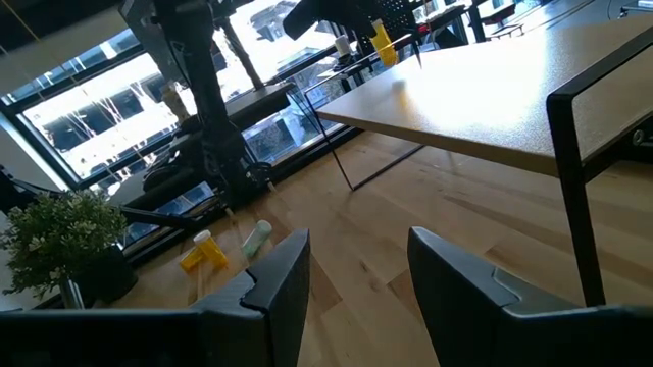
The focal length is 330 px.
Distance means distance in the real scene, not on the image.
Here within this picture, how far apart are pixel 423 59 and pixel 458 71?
0.490ft

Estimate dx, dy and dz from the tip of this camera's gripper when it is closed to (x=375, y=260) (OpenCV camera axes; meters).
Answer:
(0.039, 0.071, 0.278)

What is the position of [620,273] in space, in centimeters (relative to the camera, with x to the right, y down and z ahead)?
(22.1, 6.9, 25.1)

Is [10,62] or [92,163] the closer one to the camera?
[10,62]

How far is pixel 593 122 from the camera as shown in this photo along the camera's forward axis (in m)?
0.16

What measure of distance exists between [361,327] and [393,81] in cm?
31.2

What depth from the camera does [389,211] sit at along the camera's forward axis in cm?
46.1

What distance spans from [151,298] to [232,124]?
0.36 metres

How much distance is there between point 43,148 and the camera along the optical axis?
9.587 ft

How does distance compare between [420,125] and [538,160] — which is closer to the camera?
[538,160]

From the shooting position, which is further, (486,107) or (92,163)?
(92,163)

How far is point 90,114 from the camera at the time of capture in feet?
9.84

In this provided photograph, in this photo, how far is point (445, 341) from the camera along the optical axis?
81 mm

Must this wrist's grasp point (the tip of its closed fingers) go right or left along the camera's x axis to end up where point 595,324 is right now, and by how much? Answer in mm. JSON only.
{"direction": "right", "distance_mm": 22}

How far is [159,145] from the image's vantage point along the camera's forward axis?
3.28 m

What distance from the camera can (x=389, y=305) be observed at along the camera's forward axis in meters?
0.32

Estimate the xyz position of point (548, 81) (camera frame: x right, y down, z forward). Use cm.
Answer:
(15.4, -7.4, 23.4)

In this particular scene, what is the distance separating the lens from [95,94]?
295.4 cm

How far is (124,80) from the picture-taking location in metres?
3.00

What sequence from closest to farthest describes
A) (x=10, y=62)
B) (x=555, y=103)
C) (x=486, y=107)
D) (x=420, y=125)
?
1. (x=555, y=103)
2. (x=486, y=107)
3. (x=420, y=125)
4. (x=10, y=62)

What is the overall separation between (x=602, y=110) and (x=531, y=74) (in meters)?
0.10

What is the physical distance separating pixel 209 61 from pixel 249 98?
64.8 centimetres

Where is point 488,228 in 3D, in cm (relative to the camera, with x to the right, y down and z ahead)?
(16.5, 4.8, 35.1)

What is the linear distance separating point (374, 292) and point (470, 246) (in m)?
0.11

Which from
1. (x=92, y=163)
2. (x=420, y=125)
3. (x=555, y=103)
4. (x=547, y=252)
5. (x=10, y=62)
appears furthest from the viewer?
(x=92, y=163)

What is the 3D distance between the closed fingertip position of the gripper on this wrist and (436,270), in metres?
0.03

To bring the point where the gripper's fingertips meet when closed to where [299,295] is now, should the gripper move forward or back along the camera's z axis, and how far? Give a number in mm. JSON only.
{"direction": "back", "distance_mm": 27}
